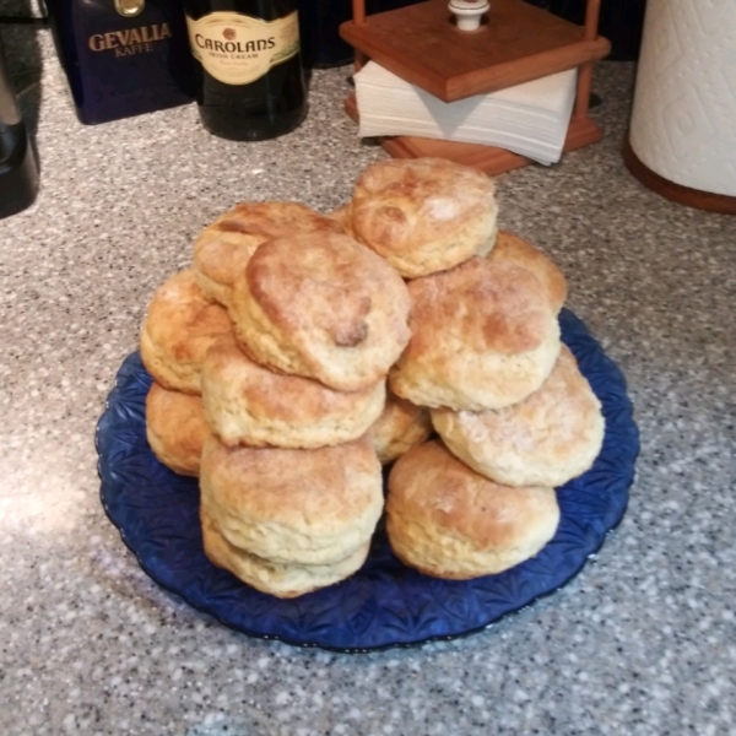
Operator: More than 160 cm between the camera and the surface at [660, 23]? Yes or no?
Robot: No.
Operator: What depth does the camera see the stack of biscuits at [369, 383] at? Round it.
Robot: 53 cm.
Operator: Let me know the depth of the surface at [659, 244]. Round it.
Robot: 83 cm.
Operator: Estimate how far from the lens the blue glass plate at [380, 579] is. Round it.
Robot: 58 cm.
